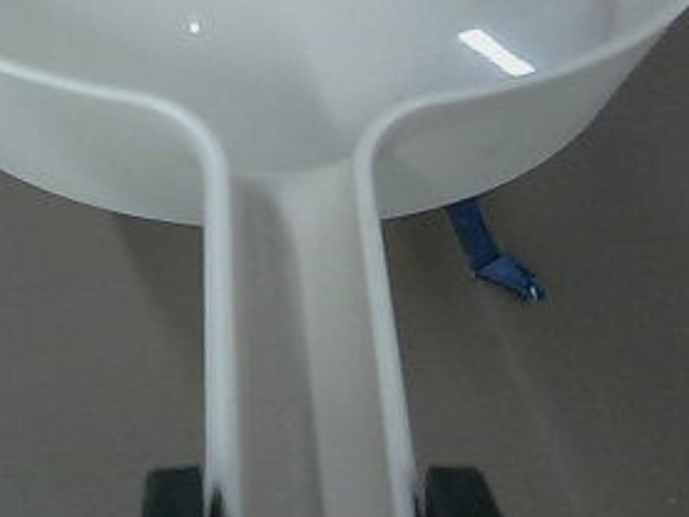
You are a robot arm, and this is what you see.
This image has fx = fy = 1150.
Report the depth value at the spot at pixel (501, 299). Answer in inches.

14.6 inches

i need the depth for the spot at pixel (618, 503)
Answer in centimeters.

36.5 centimeters

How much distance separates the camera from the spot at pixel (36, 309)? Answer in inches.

14.2 inches

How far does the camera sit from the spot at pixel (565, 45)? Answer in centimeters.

28.6 centimeters

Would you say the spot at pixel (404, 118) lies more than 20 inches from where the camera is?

No

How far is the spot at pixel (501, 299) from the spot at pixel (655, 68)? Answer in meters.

0.094 meters

